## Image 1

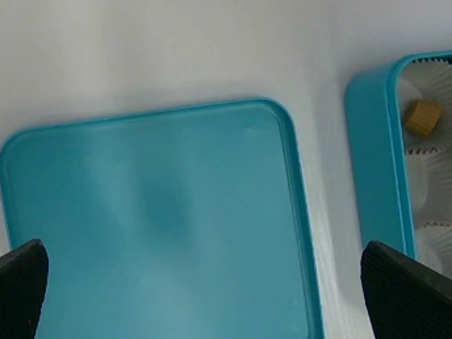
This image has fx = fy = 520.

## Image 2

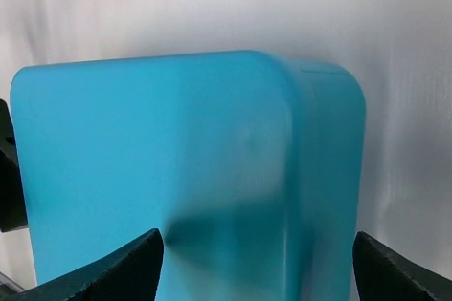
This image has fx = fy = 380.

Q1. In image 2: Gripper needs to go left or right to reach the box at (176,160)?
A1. left

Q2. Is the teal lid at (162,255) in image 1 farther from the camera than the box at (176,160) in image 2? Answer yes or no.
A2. yes

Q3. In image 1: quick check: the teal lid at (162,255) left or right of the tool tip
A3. left

